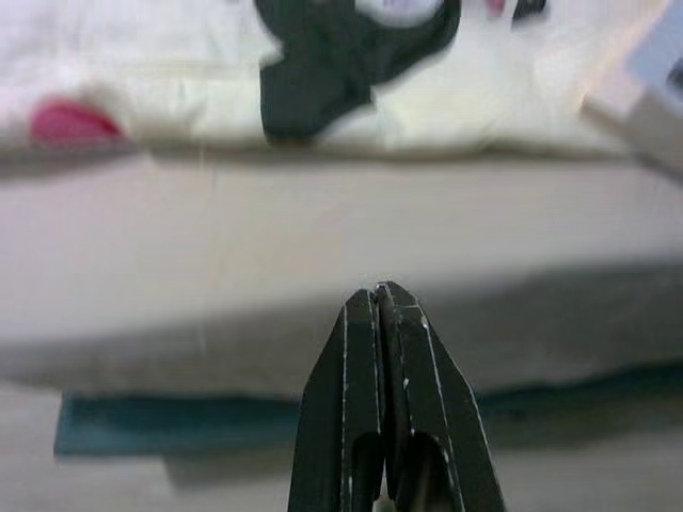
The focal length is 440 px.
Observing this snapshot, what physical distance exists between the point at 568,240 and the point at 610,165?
0.049 metres

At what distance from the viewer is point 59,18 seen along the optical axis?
0.273m

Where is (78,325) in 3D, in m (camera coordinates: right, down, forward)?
(-0.156, 0.040, 0.253)

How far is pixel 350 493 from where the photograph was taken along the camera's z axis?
0.199 feet

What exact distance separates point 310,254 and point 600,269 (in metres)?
0.155

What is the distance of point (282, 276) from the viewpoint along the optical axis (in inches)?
9.60

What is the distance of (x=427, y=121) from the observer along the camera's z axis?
0.800ft

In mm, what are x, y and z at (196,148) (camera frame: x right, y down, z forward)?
(-93, -67, 268)

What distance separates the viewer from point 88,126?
260mm

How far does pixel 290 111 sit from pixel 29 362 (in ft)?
0.720

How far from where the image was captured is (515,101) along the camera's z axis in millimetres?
241

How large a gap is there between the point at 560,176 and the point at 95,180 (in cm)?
28.0

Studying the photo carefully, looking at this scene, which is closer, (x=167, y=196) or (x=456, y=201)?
(x=456, y=201)

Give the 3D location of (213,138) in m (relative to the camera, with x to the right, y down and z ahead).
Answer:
(-0.077, -0.069, 0.252)

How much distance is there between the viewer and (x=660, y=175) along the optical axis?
23.5 cm

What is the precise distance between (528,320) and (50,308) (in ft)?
0.931

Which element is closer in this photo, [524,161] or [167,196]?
[524,161]

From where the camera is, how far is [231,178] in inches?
10.44

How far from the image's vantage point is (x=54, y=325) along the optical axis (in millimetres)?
255

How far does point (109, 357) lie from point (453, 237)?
213mm
